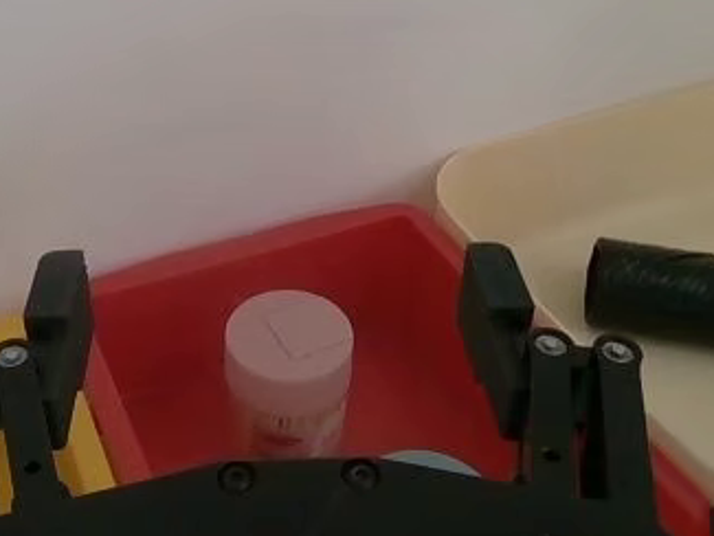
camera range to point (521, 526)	11.1 centimeters
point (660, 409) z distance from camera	45.3 centimeters
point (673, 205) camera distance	57.3 centimeters
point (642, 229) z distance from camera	55.6 centimeters
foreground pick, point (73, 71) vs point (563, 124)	point (73, 71)
